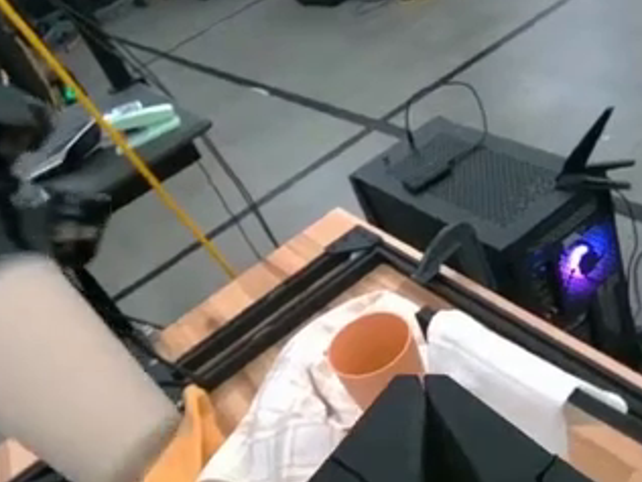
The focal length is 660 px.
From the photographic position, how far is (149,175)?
113.1 cm

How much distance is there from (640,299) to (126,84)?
143.0 cm

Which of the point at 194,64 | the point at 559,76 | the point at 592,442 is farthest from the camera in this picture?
the point at 194,64

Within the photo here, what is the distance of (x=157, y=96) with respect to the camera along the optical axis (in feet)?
4.307

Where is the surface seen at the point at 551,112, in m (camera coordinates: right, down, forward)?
(0.983, -0.542, 2.785)

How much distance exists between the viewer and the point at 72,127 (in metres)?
1.323

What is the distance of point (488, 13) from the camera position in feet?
13.018

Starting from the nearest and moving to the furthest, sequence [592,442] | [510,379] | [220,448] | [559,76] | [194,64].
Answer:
[510,379] < [592,442] < [220,448] < [559,76] < [194,64]

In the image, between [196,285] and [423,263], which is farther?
[196,285]

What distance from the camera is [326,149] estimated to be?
338.4 cm

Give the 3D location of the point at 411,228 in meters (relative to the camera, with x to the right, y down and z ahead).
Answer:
(0.186, -0.023, 1.345)

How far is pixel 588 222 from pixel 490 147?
27.9cm

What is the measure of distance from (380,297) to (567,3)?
3.410 meters

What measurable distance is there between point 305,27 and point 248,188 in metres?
2.298

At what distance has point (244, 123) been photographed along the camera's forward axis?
414.5 centimetres

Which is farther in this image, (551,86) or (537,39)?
(537,39)

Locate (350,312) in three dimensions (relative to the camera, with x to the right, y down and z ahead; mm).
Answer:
(36, 85, 777)

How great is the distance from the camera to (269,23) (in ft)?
18.601

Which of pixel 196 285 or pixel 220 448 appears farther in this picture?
pixel 196 285

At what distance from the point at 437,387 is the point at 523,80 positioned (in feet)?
10.711

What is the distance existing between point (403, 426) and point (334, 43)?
4784 millimetres

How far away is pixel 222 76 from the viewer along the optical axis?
5161mm

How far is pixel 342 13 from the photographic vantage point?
5.158m
